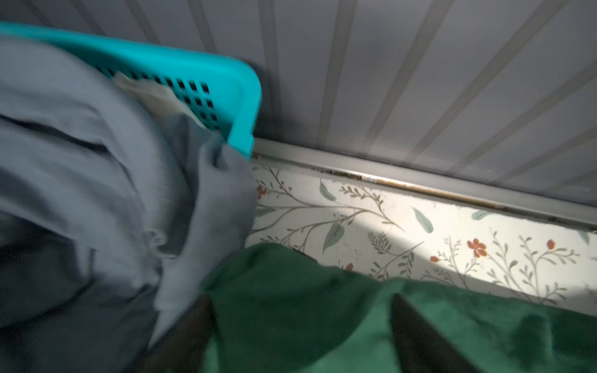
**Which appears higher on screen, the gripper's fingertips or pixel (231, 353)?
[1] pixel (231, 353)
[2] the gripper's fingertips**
2

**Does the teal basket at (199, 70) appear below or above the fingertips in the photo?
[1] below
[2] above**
2

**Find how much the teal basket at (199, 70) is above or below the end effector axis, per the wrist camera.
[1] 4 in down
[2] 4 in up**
2

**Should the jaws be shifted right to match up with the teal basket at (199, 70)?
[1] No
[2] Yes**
1

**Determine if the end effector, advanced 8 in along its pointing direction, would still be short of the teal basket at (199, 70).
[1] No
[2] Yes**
1

